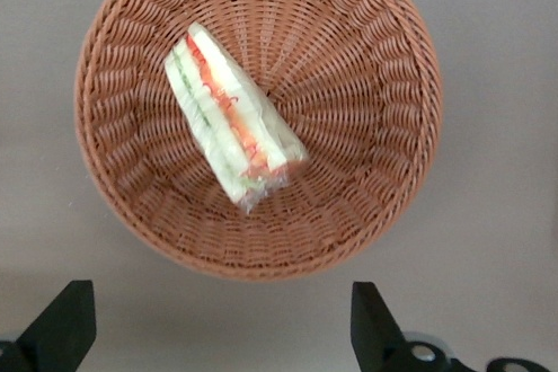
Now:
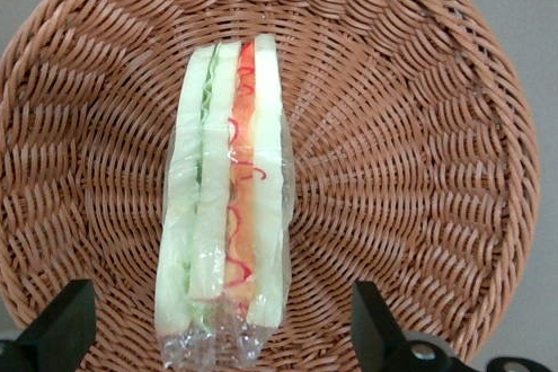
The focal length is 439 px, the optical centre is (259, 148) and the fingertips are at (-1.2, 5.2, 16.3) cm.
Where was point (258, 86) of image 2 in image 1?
[205, 55]
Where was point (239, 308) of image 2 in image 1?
[263, 166]
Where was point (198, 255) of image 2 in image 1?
[229, 157]
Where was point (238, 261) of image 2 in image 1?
[249, 146]
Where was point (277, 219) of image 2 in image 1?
[255, 113]
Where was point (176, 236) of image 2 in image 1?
[214, 156]
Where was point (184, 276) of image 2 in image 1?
[229, 171]
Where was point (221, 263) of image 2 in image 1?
[241, 152]
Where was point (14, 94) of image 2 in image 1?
[91, 126]
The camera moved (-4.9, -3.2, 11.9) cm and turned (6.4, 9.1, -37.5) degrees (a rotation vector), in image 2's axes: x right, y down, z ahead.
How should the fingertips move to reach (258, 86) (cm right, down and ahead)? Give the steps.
In image 1: (205, 55)
Lens distortion: small
With the camera's turn undone = (205, 55) rotated by (-6.4, -9.1, 37.5) degrees = (192, 65)
Parallax in x = 192 - 258 = -66 px
Pixels from centre = 192 - 259 = -67 px
Depth = (focal length * move right - pixels from centre * move ahead) / parallax = (439 * (-4.9) - (-67) * 11.9) / (-66) = (-2151.1 - (-797.3)) / (-66) = -1353.8 / (-66) = 20.5 cm
Right of the camera = (x - centre x) * depth / focal length = (258 - 259) * 20.5 / 439 = 0.0 cm
Down from the camera = (y - centre y) * depth / focal length = (86 - 148) * 20.5 / 439 = -2.9 cm
From the fingertips = (right, down, depth) - fingertips = (0.0, -2.9, 20.5) - (-1.2, 5.2, 16.3) = (1.2, -8.1, 4.2) cm
Would closing now pinch that exact spot? no
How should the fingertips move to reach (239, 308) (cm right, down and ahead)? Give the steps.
In image 1: (263, 166)
Lens distortion: small
With the camera's turn undone = (263, 166) rotated by (-6.4, -9.1, 37.5) degrees = (169, 189)
Parallax in y = 189 - 308 = -119 px
Pixels from centre = 189 - 148 = 41 px
Depth = (focal length * move down - pixels from centre * move ahead) / parallax = (439 * (-3.2) - 41 * 11.9) / (-119) = (-1404.8 - 487.9) / (-119) = -1892.7 / (-119) = 15.9 cm
Right of the camera = (x - centre x) * depth / focal length = (239 - 259) * 15.9 / 439 = -0.7 cm
Down from the camera = (y - centre y) * depth / focal length = (308 - 148) * 15.9 / 439 = 5.8 cm
From the fingertips = (right, down, depth) - fingertips = (-0.7, 5.8, 15.9) - (-1.2, 5.2, 16.3) = (0.5, 0.6, -0.4) cm
Would closing now pinch that exact spot? yes
